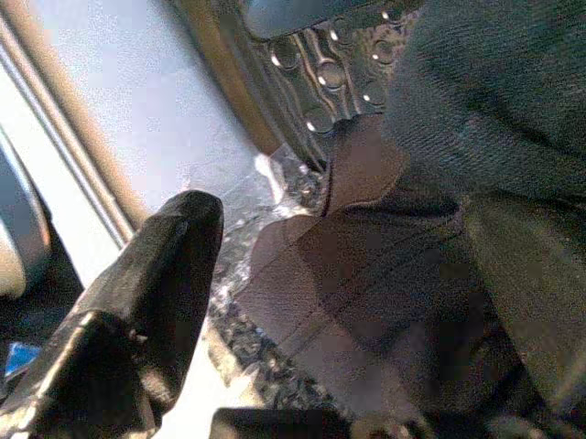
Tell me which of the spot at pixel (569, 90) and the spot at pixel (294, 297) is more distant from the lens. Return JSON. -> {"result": "spot at pixel (294, 297)"}
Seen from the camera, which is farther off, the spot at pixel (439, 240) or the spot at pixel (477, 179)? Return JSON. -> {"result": "spot at pixel (439, 240)"}
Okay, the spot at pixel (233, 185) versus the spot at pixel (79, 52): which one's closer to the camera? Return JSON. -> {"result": "spot at pixel (79, 52)"}
